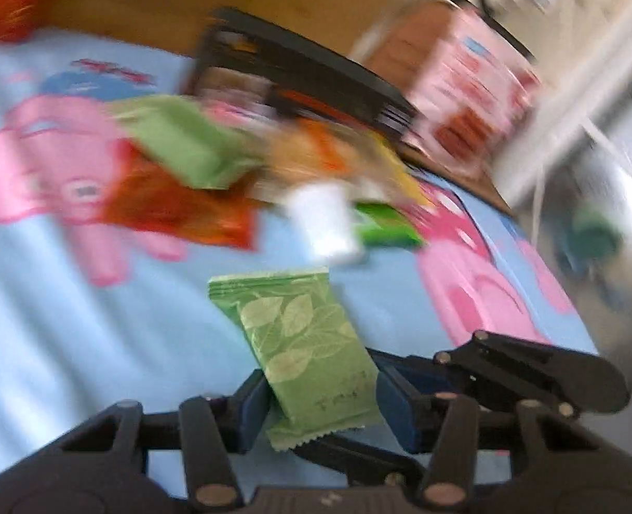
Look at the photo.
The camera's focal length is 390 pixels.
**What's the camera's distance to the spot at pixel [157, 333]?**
0.149 m

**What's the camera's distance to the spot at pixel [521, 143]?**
0.694 m

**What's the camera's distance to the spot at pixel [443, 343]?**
0.247 m

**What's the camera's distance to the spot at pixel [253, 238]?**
0.217 m

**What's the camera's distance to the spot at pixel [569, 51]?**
0.559 m

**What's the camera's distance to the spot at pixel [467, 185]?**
0.545 m

